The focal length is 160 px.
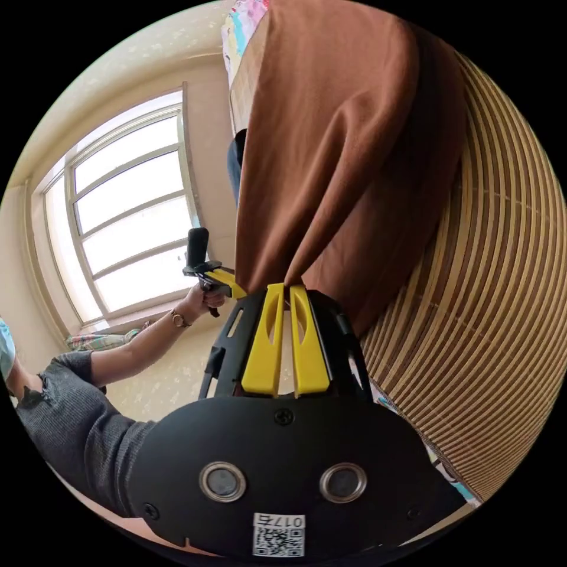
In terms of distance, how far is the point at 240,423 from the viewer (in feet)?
0.134

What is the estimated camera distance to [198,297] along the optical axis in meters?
0.343

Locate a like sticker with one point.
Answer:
(279,534)

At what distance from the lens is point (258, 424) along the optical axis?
4.1 centimetres

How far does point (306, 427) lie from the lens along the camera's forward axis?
4.0 centimetres

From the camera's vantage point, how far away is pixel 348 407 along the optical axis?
4.5 cm
